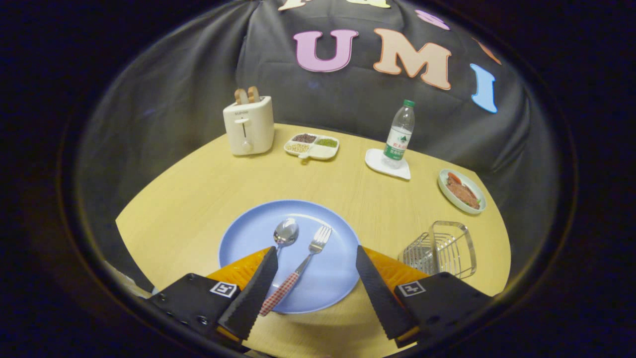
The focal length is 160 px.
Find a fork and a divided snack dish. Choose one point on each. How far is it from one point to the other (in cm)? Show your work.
Fork: pixel (318, 239), depth: about 24.4 cm
Divided snack dish: pixel (312, 145), depth: about 48.5 cm
Difference across the image: about 24.0 cm
Depth difference = 48.5 - 24.4 = 24.1 cm
Distance = sqrt(difference across the image^2 + depth difference^2) = sqrt(24.0^2 + 24.1^2) = 34.0 cm
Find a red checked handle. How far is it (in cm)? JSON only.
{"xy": [279, 293], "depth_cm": 15.6}
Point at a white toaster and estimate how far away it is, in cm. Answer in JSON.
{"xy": [248, 127], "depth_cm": 37.7}
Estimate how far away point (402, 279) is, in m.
0.080
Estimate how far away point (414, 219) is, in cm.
29.4
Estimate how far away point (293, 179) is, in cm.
37.3
